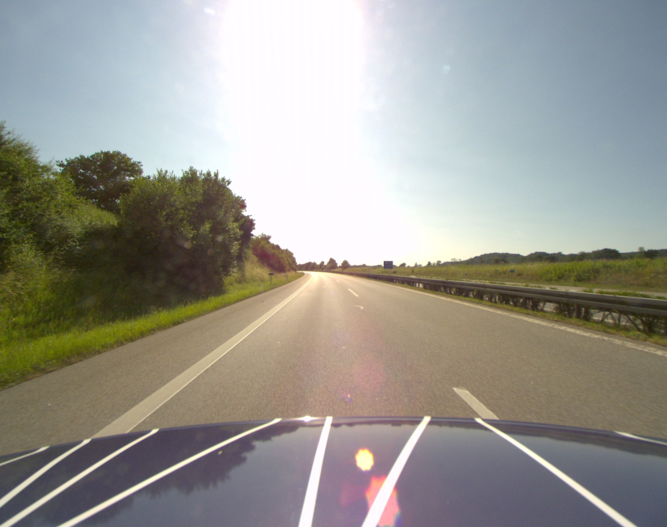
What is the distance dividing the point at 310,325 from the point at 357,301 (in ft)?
19.3

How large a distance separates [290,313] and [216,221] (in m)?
11.8

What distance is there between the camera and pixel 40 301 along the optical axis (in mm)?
8968

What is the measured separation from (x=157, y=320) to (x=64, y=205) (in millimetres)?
8468

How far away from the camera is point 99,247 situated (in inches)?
535

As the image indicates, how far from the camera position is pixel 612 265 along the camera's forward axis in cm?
2572

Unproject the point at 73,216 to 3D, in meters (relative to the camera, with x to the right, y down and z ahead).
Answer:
(-13.55, -2.43, 14.94)

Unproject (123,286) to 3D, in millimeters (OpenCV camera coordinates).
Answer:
(-9636, 1055, 13126)

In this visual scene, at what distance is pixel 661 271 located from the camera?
71.1 feet

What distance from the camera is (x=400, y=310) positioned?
10.8 metres

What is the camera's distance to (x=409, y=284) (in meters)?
23.8

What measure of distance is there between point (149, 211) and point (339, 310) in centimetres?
1201

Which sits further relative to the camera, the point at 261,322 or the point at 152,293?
the point at 152,293

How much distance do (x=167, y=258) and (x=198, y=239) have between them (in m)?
2.08

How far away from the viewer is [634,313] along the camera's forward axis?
595 cm

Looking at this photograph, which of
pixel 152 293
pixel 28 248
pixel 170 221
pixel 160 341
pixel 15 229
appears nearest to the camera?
pixel 160 341

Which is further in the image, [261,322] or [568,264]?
[568,264]

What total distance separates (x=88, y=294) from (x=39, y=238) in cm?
278

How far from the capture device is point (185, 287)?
18.2 meters

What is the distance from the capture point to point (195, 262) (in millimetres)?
16490

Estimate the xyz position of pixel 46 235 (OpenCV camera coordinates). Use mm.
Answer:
(-11302, -1103, 11284)

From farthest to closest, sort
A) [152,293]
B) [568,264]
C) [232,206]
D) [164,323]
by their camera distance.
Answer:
[568,264]
[232,206]
[152,293]
[164,323]
